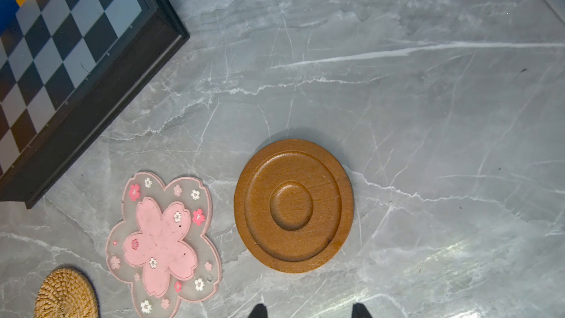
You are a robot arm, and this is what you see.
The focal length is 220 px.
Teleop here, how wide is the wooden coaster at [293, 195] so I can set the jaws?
4.3 inches.
